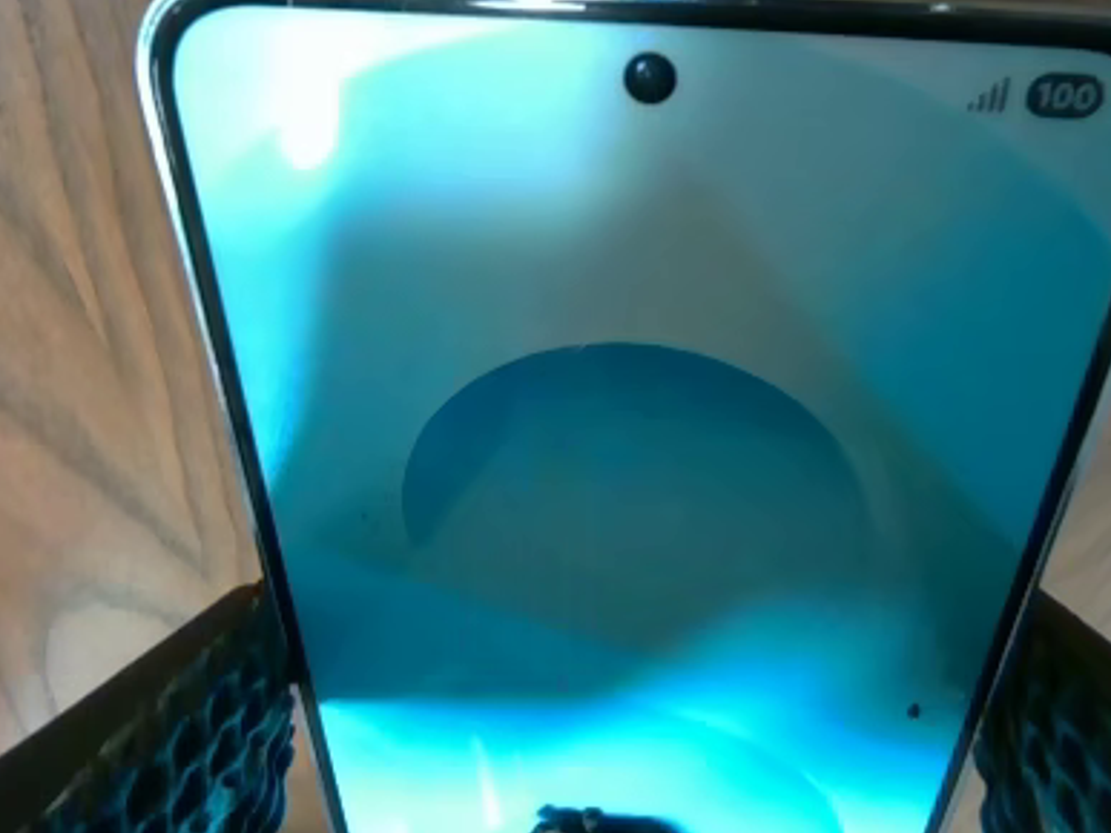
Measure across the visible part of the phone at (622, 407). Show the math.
Actual size ≈ 7.2 cm
Endpoints: (223, 398), (1095, 418)
Apparent size = sqrt((1095 - 223)^2 + (418 - 398)^2) = 872 px
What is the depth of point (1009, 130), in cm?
6.4
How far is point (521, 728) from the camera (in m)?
0.10
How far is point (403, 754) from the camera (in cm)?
10.0
